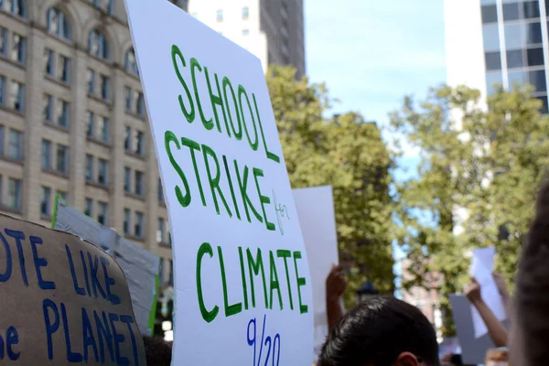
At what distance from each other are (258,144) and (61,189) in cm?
5144

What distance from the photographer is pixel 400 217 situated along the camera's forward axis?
3017cm

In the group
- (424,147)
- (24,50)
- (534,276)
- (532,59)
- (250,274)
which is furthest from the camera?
(24,50)

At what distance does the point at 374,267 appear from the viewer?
108ft

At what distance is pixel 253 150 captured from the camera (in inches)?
108

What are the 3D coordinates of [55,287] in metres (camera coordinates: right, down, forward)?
(-0.45, 0.22, 2.01)

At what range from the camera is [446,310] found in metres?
31.4

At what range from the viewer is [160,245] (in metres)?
63.1

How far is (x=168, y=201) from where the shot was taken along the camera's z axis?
6.57 ft

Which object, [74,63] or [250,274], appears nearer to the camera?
[250,274]

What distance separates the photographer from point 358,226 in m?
33.1

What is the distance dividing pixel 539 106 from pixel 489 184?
9.18 ft

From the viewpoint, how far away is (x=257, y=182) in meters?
2.71

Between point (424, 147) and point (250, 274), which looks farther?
point (424, 147)

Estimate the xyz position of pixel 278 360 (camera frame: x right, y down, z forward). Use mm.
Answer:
(11, 463, 2551)

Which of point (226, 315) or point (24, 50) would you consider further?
point (24, 50)

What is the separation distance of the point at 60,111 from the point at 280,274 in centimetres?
5300

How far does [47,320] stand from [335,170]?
30391 millimetres

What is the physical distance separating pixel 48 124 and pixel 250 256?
5122 cm

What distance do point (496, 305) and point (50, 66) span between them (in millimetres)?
50165

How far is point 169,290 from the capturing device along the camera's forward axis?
60.8m

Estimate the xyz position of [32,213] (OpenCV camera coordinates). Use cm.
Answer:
(-1216, 154, 4925)

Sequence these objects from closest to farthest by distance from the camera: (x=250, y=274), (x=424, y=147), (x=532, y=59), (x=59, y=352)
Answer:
(x=59, y=352), (x=250, y=274), (x=424, y=147), (x=532, y=59)
